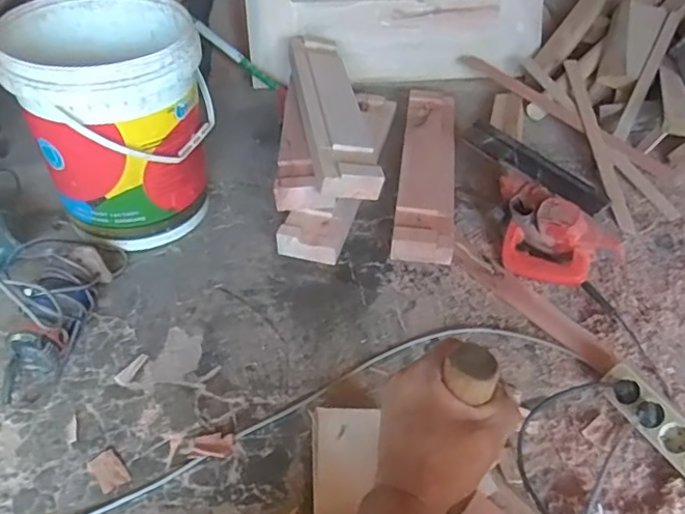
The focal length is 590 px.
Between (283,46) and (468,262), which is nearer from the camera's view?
(468,262)

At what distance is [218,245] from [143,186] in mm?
181

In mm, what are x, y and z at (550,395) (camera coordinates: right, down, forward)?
(318, 211, 890)

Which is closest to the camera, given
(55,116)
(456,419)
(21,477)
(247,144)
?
(456,419)

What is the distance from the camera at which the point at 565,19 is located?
5.194 ft

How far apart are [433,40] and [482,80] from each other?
16.1 centimetres

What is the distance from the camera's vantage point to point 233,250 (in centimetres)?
110.6

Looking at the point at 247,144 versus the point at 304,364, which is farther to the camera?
the point at 247,144

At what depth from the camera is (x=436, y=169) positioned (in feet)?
3.884

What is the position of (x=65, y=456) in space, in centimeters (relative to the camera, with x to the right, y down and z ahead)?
(-38.4, 27.7, 81.3)

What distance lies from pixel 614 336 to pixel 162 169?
80.2 centimetres

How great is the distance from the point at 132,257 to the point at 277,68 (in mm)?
631

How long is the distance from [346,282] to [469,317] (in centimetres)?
22.1

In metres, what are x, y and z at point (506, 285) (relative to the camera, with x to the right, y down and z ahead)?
(0.293, 0.051, 1.043)

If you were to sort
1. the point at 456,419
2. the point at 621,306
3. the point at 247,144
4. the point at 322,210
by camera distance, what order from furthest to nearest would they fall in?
the point at 247,144, the point at 322,210, the point at 621,306, the point at 456,419

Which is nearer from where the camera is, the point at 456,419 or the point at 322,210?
the point at 456,419

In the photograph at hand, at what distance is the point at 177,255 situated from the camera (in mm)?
1086

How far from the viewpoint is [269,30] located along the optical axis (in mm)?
1427

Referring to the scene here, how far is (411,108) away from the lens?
1.385 meters

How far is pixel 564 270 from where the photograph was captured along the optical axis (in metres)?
1.007

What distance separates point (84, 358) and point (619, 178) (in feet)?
3.578

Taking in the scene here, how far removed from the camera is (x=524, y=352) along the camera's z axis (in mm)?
947

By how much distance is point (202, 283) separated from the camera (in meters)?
1.035
